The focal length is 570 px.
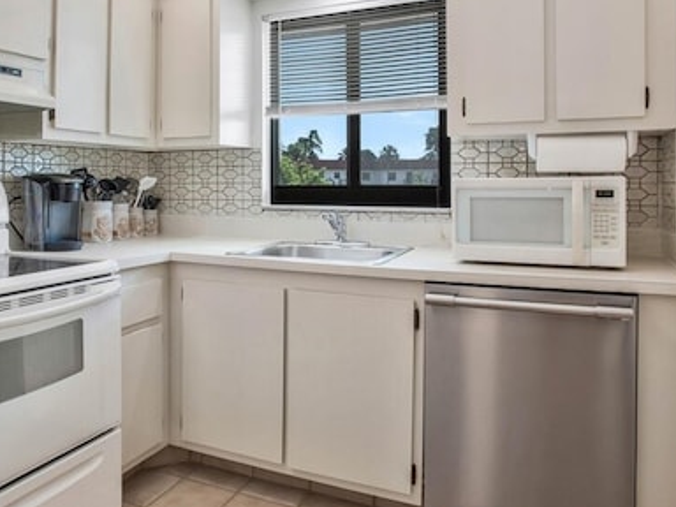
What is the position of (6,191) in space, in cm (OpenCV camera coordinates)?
(-138, -26, 222)

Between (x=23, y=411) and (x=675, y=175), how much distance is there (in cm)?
223

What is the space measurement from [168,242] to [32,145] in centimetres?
75

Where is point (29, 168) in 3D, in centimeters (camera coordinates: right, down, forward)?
(-137, -38, 237)

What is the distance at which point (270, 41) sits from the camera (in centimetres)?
287

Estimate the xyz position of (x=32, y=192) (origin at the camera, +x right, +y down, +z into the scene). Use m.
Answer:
(-1.22, -0.24, 2.14)

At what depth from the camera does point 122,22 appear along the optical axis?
2425 millimetres

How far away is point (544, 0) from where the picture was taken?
2.07 meters

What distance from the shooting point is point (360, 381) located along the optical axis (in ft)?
6.84

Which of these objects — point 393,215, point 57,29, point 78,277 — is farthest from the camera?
point 393,215

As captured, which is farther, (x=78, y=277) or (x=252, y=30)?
(x=252, y=30)

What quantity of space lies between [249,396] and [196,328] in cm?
34

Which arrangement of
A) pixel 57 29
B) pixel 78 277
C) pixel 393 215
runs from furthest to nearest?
pixel 393 215, pixel 57 29, pixel 78 277

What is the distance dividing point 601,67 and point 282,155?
151cm

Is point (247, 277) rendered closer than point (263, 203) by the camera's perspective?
Yes

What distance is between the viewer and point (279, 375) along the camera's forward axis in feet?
7.20

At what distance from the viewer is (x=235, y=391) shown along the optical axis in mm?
2267

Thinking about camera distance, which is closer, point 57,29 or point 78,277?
point 78,277

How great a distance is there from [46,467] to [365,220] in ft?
5.36

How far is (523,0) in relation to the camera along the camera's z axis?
2.08 meters

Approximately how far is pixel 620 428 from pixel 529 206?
2.35 ft

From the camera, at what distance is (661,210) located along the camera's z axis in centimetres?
229

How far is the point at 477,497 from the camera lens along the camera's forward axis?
2.00 metres
